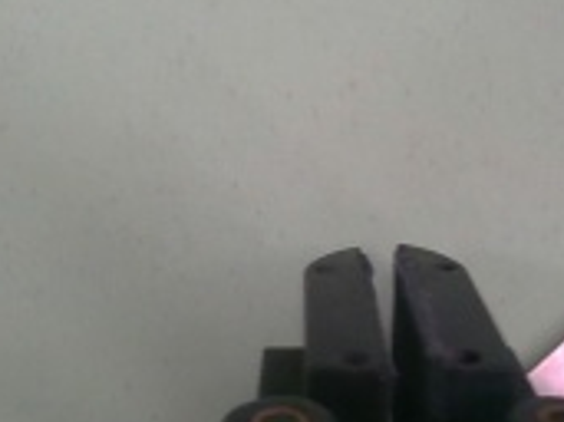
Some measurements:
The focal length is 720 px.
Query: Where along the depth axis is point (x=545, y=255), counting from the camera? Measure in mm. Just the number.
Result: 114
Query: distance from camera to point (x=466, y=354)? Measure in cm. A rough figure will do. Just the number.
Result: 7
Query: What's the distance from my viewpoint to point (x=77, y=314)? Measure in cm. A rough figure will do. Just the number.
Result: 13
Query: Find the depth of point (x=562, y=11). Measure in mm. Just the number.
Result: 121
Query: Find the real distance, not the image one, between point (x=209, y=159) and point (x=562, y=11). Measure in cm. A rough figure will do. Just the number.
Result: 7
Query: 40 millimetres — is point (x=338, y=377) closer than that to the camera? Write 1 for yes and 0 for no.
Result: 0
